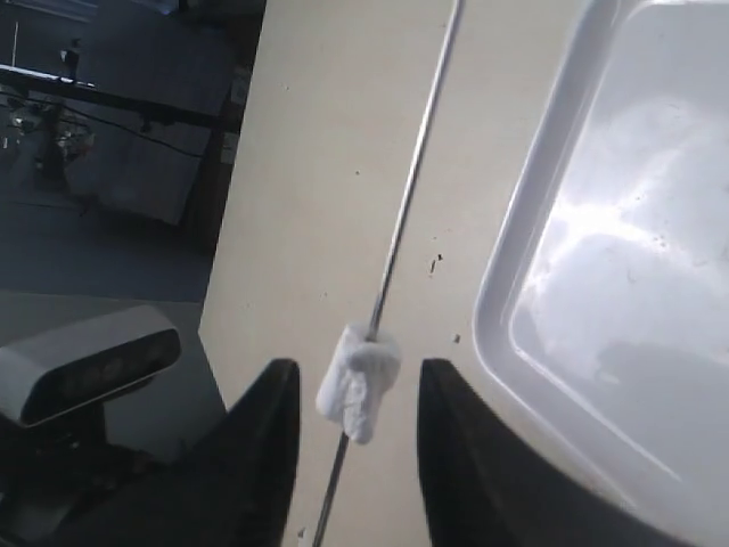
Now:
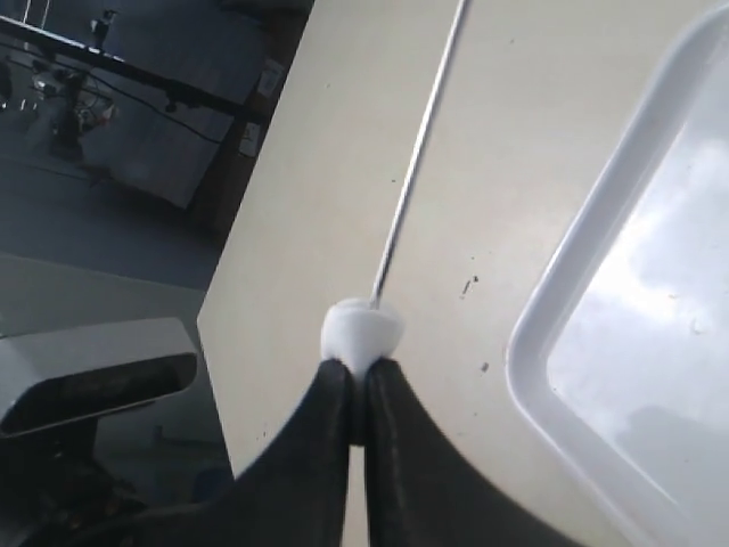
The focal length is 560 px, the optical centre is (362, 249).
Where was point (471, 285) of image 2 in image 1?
[436, 263]
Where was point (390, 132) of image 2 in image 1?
[350, 126]
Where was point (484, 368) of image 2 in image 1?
[457, 340]
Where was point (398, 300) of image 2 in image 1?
[375, 287]
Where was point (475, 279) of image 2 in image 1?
[439, 258]
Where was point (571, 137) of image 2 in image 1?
[507, 110]
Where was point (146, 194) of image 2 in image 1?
[136, 216]
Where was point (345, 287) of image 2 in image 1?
[328, 281]
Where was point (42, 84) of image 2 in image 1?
[20, 121]
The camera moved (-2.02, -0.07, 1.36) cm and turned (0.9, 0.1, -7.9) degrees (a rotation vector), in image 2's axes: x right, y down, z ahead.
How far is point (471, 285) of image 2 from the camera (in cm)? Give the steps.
Match in image 1: (436, 263)
Lens distortion: small
Without the rotation = (436, 263) rotated by (-0.9, -0.1, 7.9) degrees = (432, 282)
Parallax in x = 432 - 471 = -39 px
Pixels from centre = 432 - 362 = 70 px
Depth = (focal length * move right - pixels from centre * move ahead) / parallax = (560 * (-2.02) - 70 * 1.36) / (-39) = (-1131.2 - 95.2) / (-39) = -1226.4 / (-39) = 31.4 cm
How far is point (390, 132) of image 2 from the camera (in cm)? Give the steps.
Match in image 1: (350, 126)
Lens distortion: small
Without the rotation = (350, 126) rotated by (-0.9, -0.1, 7.9) degrees = (365, 135)
Parallax in x = 365 - 390 = -25 px
Pixels from centre = 365 - 362 = 3 px
Depth = (focal length * move right - pixels from centre * move ahead) / parallax = (560 * (-2.02) - 3 * 1.36) / (-25) = (-1131.2 - 4.08) / (-25) = -1135.28 / (-25) = 45.4 cm
